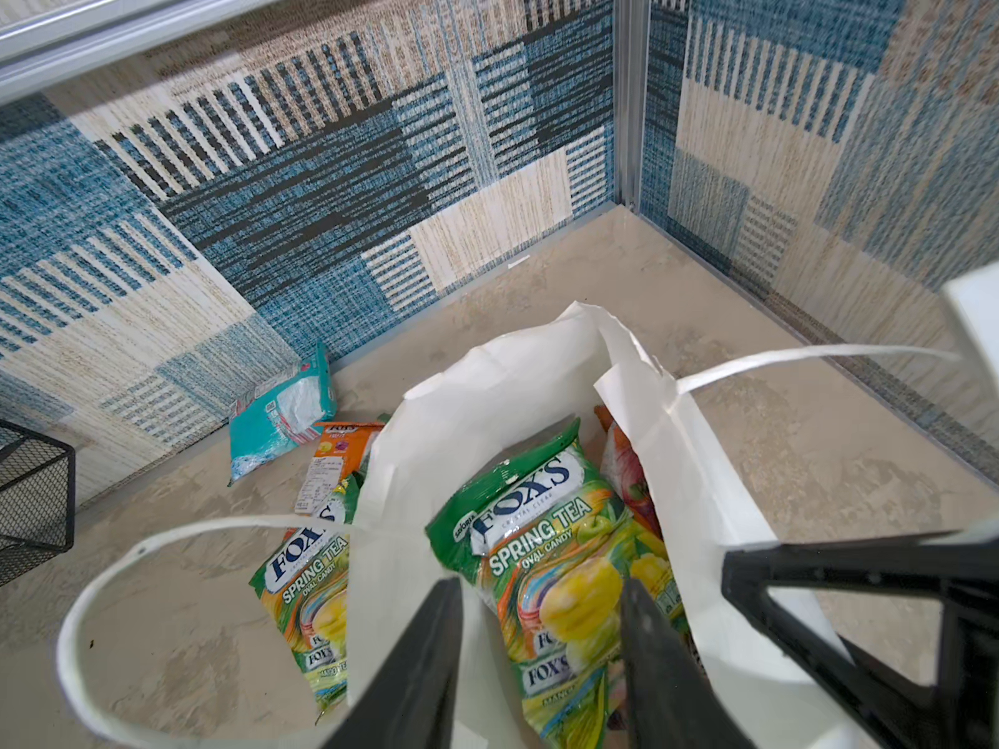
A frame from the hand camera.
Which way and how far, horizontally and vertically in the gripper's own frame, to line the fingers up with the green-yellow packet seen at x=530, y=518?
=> Left by 7 mm and down by 118 mm.
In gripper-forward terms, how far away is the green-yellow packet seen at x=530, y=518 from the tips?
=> Around 137 mm.
